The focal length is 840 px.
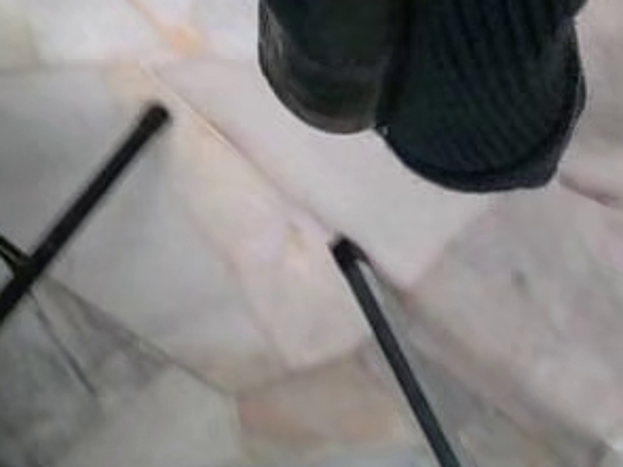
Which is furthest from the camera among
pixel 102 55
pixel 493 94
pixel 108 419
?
pixel 108 419

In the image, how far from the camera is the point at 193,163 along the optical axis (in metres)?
0.78

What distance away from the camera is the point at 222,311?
853mm

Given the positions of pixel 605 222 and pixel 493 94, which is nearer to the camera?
pixel 493 94

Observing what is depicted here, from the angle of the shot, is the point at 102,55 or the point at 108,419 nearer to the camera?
the point at 102,55

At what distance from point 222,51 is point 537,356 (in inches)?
17.31

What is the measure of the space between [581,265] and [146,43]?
454mm

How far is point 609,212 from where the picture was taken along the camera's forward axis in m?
0.77

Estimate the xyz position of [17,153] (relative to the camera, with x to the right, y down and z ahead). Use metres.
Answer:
(-0.269, -0.076, 0.788)

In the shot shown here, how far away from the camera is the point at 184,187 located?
79.1cm

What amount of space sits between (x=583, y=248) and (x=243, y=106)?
34.8 centimetres

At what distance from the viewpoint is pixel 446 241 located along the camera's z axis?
0.80m

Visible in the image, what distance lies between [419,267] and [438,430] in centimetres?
17.6

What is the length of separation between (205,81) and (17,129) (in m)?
0.18

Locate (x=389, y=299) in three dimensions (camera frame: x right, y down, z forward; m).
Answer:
(0.078, 0.062, 0.830)

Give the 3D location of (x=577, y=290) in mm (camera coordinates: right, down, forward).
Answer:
(262, 55, 813)

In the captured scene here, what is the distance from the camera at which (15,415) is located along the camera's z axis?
926 mm

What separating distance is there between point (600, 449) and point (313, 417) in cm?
31.6

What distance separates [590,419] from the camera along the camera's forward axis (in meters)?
0.89

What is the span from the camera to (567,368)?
2.826ft

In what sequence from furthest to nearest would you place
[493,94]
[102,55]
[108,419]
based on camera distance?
1. [108,419]
2. [102,55]
3. [493,94]

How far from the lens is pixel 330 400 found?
89.6cm

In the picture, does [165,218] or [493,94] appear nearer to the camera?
[493,94]
